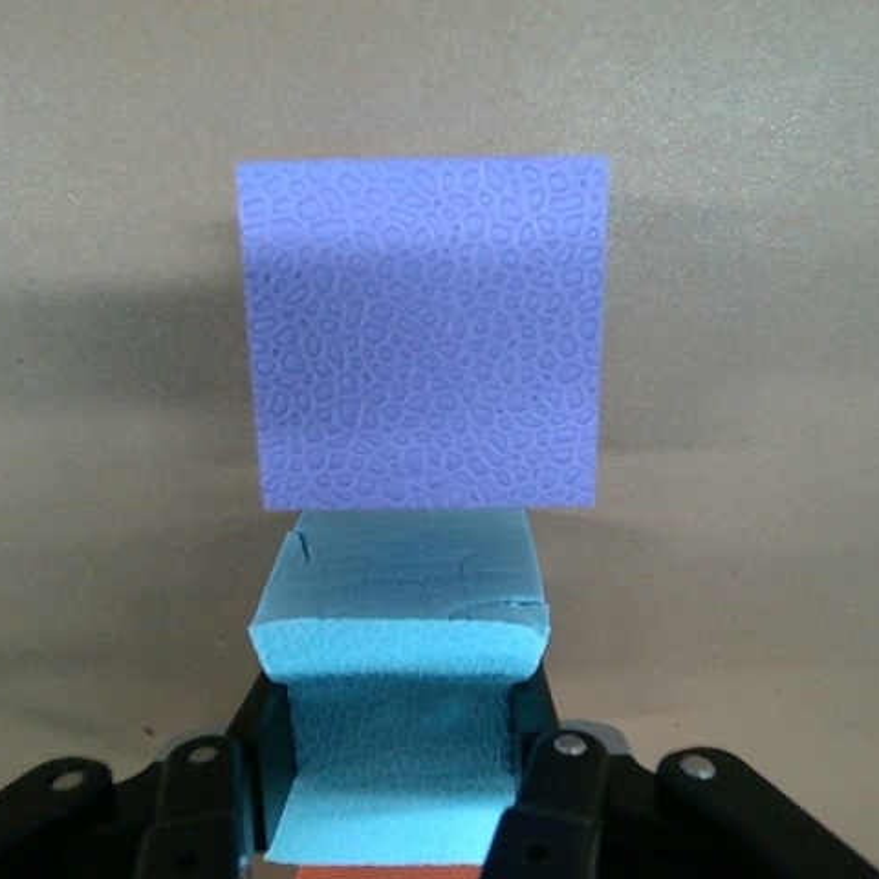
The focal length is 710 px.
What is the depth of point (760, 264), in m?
0.172
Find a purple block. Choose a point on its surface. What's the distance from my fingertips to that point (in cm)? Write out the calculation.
Where the fingertips would meet: at (406, 700), depth ≈ 16.4 cm
Purple block: at (425, 292), depth ≈ 11.5 cm
Forward = object depth - fingertip depth = 11.5 - 16.4 = -4.9 cm
Right of the fingertips ≈ 0.6 cm
Down from the fingertips ≈ -8.4 cm
Distance = √(forward² + right² + down²) = √((-4.9)² + 0.6² + (-8.4)²) = 9.7 cm
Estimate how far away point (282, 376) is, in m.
0.119
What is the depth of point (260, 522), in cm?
19.1
